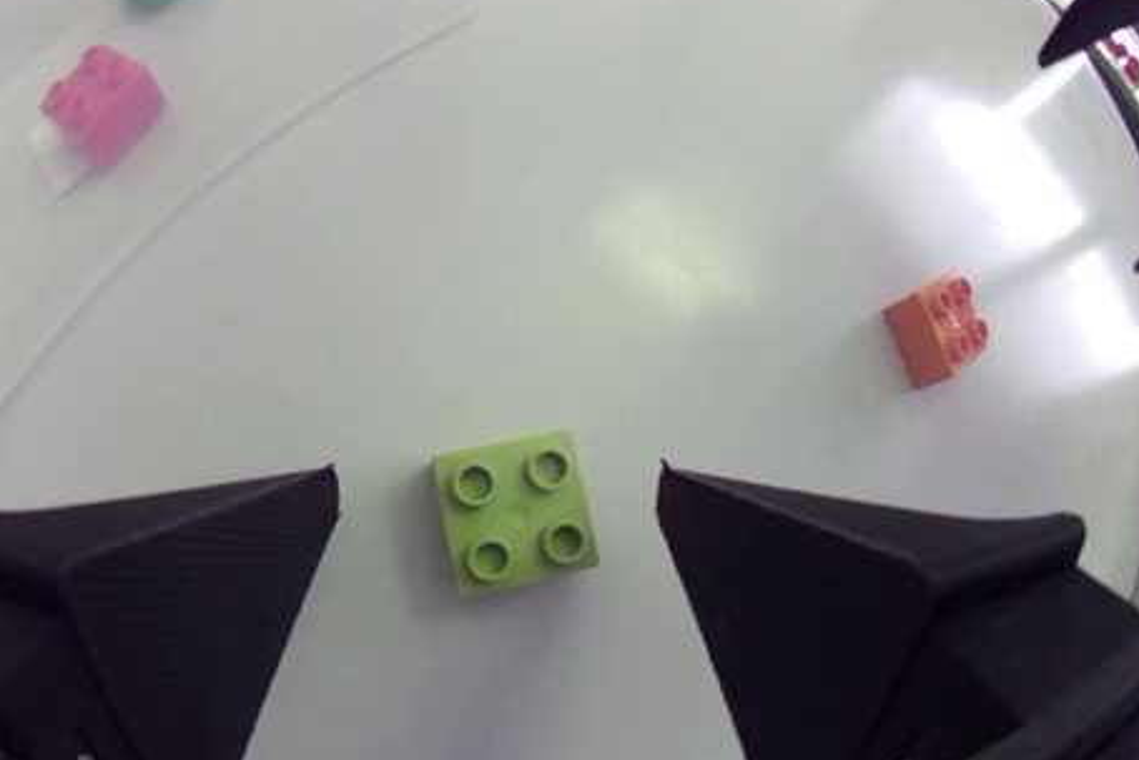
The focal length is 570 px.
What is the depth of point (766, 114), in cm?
18.5
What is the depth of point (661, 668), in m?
0.126
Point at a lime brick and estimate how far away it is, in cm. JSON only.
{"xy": [518, 510], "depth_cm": 11.6}
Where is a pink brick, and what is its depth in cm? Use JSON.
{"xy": [101, 99], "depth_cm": 13.3}
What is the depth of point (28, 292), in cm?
13.4
